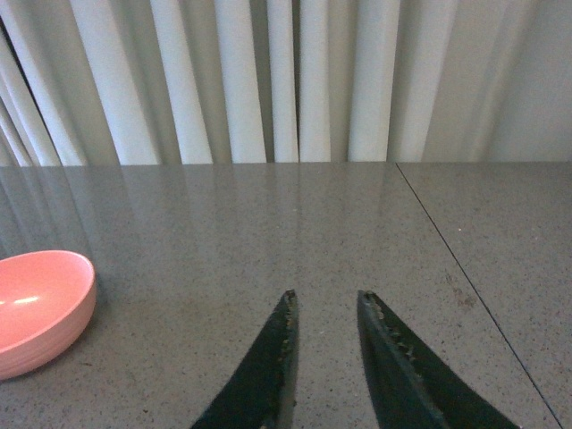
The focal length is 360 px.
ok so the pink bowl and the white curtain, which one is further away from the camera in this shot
white curtain
